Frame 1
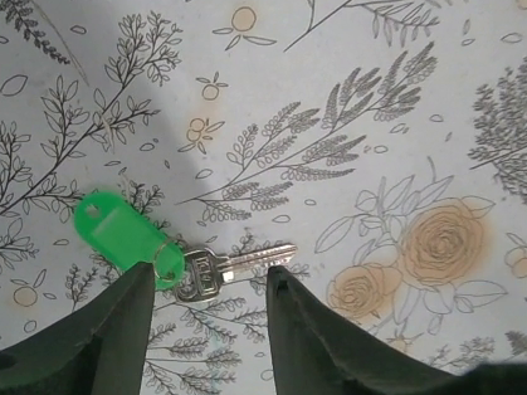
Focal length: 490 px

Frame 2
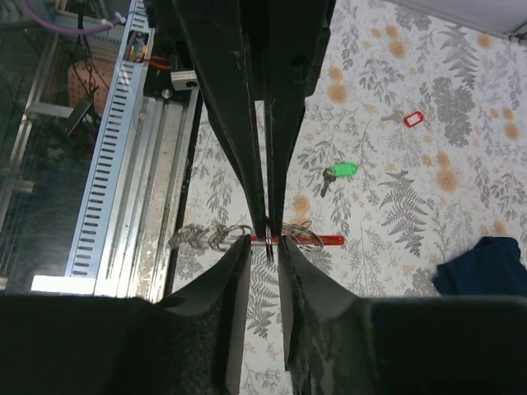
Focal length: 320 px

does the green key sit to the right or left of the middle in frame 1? Left
